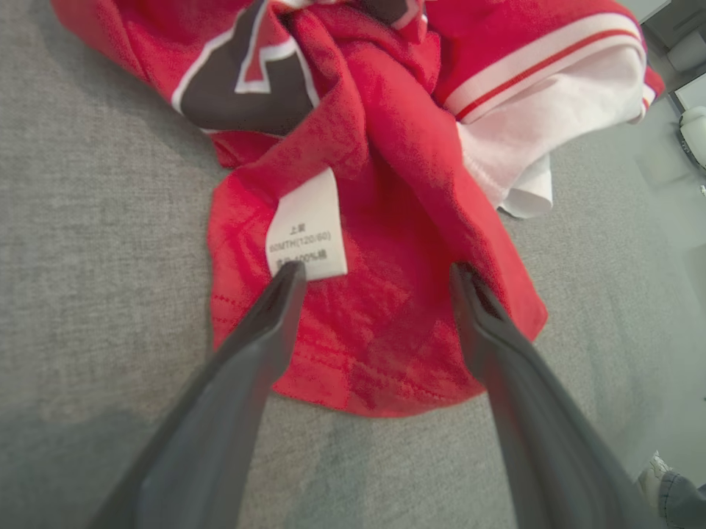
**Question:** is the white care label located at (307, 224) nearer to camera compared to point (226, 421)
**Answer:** no

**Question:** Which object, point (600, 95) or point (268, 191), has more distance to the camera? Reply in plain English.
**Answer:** Farther: point (600, 95)

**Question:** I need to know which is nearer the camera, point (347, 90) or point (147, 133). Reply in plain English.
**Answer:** Point (347, 90), I think.

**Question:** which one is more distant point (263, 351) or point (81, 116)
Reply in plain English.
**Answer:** Point (81, 116) is the more distant one.

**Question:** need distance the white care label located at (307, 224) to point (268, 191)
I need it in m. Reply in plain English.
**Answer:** Close to 0.021 meters.

